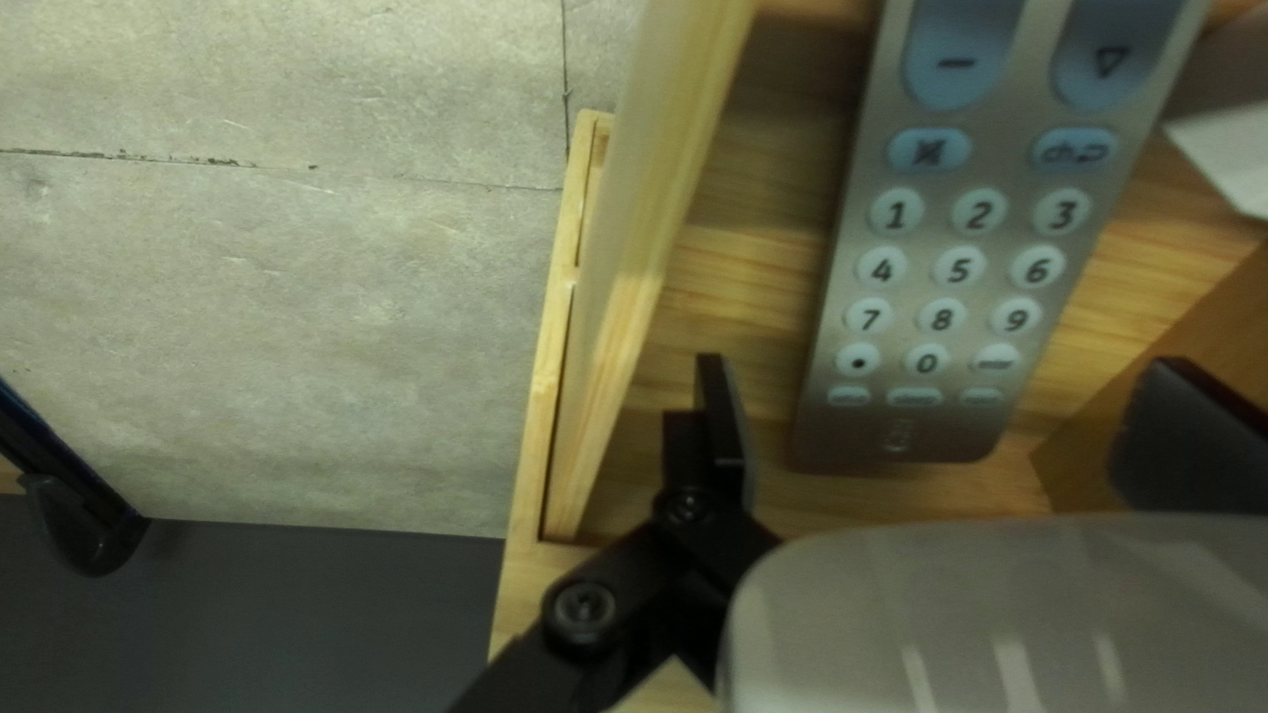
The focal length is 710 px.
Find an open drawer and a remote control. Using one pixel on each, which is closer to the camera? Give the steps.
Open drawer: at (739, 291), depth ≈ 17.3 cm
Remote control: at (944, 291), depth ≈ 14.4 cm
Comparison: 14.4 < 17.3
Closer to the camera: remote control
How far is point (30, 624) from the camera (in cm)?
47.4
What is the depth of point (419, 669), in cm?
47.1
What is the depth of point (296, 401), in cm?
38.0
